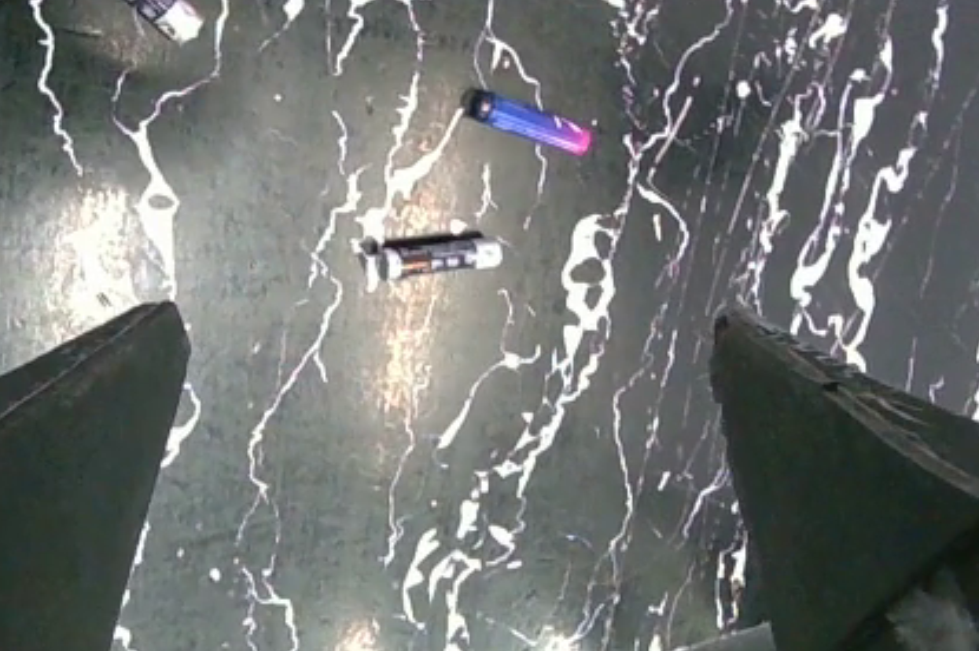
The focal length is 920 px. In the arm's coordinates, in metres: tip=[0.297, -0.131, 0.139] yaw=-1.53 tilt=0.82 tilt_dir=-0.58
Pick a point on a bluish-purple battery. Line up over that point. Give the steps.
Bluish-purple battery: at (489, 109)
Spot straight below the gripper: (200, 181)
Gap right in the image ≈ 0.090 m
Gap up in the image ≈ 0.015 m
Image right, in the arm's axes = (cos(yaw), sin(yaw)) = (cos(-1.53), sin(-1.53)) = (0.041, -0.999)
Image up, in the arm's axes = (-sin(yaw), cos(yaw)) = (0.999, 0.041)
Move = gap right × image right + gap up × image up = 0.090 × (0.041, -0.999) + 0.015 × (0.999, 0.041) = (0.019, -0.089) m
Goal = tip + move = (0.297, -0.131) + (0.019, -0.089) = (0.316, -0.220) m
Distance to move = √(0.019² + (-0.089)²) = 0.091 m
Already lined up (within 0.02 m)? 0.091 ≥ 0.02, so no
